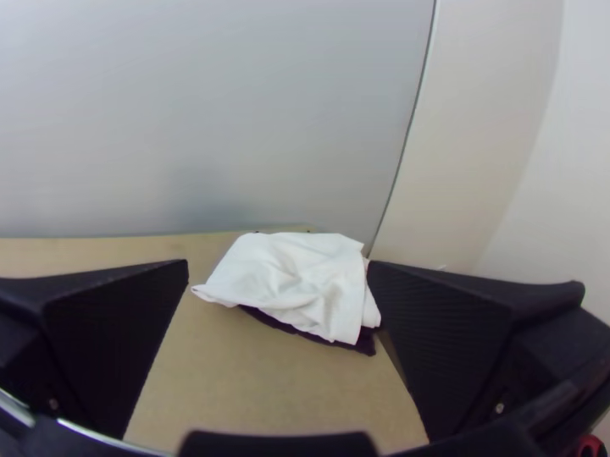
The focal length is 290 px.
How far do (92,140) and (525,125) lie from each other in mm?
1530

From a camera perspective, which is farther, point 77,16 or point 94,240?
point 94,240

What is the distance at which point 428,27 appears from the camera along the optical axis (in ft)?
1.793

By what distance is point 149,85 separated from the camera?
42.6cm

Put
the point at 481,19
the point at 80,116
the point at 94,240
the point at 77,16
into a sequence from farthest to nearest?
the point at 481,19
the point at 94,240
the point at 80,116
the point at 77,16

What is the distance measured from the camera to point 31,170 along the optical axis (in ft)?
1.311

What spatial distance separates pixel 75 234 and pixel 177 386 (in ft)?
1.486

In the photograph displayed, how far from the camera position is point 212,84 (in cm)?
47.3

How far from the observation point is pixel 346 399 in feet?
1.197

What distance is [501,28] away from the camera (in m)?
0.610

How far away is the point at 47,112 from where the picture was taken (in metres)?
0.355

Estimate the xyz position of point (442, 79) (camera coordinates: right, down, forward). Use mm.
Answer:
(389, -391, 658)

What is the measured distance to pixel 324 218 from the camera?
79.5 cm

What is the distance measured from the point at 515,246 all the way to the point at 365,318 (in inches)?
53.04

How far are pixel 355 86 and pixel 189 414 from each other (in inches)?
26.83

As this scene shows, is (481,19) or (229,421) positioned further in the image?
(481,19)

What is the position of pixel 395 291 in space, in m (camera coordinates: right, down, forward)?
(0.029, 0.021, 0.090)

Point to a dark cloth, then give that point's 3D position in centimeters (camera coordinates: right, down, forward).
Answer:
(366, 346), at (9.8, 18.8, 42.7)
